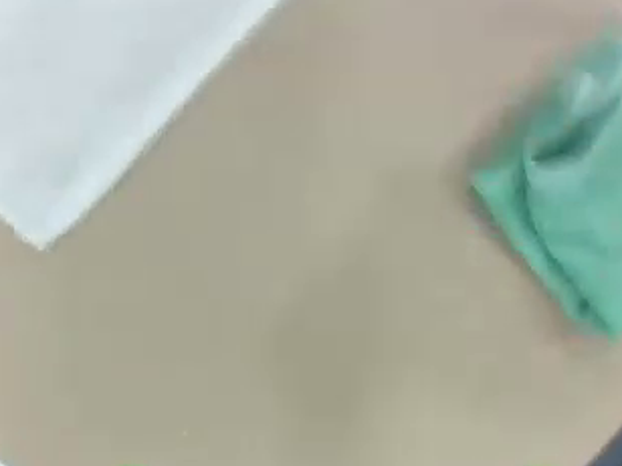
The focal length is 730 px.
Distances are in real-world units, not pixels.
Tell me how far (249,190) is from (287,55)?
92mm

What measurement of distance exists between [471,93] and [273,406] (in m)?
0.257

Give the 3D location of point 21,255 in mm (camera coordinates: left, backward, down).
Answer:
(187, -450, 11)

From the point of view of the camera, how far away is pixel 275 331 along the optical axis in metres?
0.488

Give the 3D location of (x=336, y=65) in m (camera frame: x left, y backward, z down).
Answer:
(-0.017, -0.478, -0.111)

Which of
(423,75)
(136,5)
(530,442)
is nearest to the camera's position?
(136,5)

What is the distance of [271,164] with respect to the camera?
0.476 meters

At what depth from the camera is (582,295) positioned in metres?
0.502

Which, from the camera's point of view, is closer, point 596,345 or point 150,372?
point 150,372

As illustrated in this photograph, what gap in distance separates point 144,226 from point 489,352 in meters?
0.261

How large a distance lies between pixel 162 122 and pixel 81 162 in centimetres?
5.7

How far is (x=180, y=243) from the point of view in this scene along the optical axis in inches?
18.50

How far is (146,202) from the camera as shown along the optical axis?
1.518 ft

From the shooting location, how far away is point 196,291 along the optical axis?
47.5 centimetres

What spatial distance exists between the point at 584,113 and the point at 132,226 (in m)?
0.316

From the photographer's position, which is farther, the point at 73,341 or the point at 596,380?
the point at 596,380

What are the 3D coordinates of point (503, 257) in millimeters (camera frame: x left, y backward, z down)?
(-138, -516, 16)

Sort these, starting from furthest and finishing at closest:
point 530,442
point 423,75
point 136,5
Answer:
point 530,442, point 423,75, point 136,5

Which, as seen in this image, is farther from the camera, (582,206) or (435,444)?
(435,444)

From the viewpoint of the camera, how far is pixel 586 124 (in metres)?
0.485

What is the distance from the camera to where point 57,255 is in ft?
1.491

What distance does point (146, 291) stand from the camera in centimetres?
46.8

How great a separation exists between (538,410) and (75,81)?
1.345 ft
